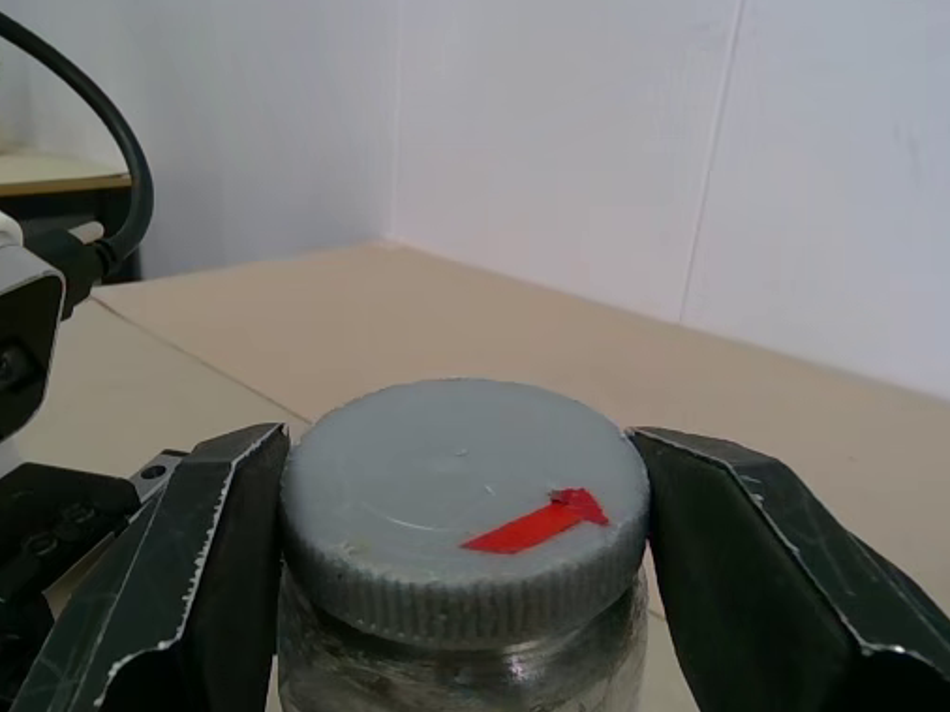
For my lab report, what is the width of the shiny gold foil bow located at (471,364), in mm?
Not visible
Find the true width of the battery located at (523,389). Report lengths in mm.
Not in frame
Give a pixel on the grey ribbed lid, and its distance along the optical axis in mm.
(457,496), 85 mm
